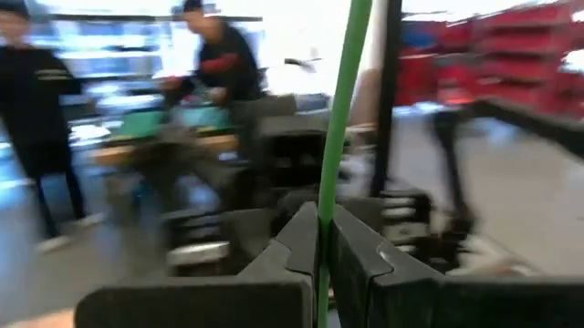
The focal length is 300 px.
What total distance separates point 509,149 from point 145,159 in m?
4.611

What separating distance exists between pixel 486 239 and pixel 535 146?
2603 millimetres

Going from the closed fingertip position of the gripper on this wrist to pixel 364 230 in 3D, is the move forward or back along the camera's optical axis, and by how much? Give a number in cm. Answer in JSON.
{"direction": "back", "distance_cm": 2.8}

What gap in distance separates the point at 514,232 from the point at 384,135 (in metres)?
2.426

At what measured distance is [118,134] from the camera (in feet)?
6.021

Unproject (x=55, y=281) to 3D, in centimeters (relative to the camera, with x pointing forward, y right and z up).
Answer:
(184.5, -151.4, -72.8)

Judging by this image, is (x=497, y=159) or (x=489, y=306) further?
(x=497, y=159)

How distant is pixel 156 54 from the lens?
11.414ft

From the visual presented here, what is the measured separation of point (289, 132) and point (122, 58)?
12.855ft

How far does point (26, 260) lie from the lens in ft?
6.689

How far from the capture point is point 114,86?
321.8 cm

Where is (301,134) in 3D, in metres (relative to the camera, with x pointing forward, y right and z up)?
(0.228, 0.005, 0.025)

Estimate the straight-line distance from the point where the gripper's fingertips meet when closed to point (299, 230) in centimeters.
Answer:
3.0

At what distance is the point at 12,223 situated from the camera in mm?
2438

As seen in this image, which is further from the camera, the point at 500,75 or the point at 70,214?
the point at 500,75

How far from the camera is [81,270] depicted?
1.931 m

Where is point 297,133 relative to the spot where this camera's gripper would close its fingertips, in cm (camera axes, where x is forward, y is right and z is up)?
(11.9, -0.8, 4.5)

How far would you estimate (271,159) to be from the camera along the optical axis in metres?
0.241

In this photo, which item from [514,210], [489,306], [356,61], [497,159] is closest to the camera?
[489,306]

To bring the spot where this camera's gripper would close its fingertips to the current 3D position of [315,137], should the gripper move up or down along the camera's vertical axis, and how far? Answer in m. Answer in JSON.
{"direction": "up", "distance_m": 0.042}

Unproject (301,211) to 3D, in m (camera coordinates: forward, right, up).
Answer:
(0.097, 0.002, -0.015)

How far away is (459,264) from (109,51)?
3918mm

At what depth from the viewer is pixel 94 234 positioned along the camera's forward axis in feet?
7.480

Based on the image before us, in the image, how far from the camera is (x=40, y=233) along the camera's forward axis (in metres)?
2.207

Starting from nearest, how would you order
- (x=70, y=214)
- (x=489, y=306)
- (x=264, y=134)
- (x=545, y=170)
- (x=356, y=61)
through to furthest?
(x=489, y=306), (x=356, y=61), (x=264, y=134), (x=70, y=214), (x=545, y=170)

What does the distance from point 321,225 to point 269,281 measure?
0.055 m

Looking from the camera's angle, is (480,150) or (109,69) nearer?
(109,69)
